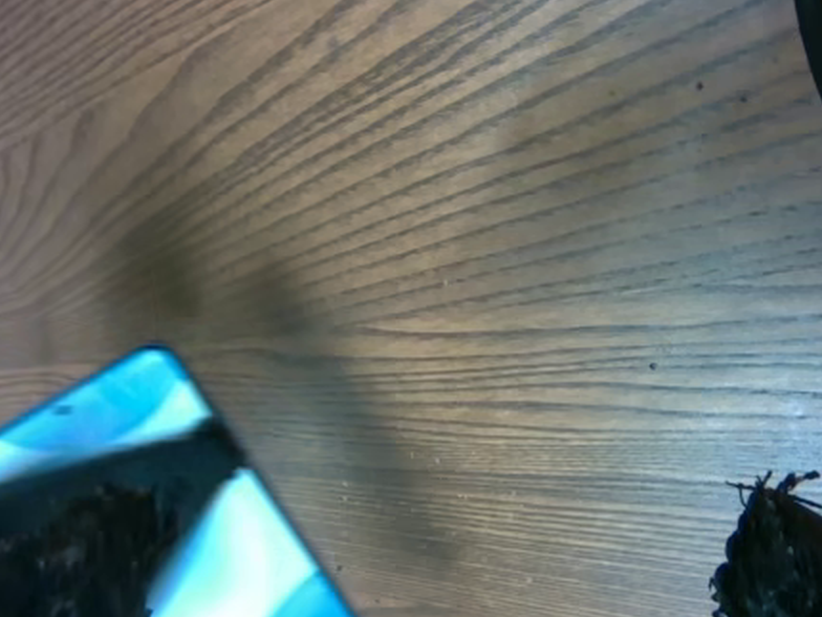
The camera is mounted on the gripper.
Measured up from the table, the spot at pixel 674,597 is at 0.0 cm.
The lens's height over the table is 17.5 cm.
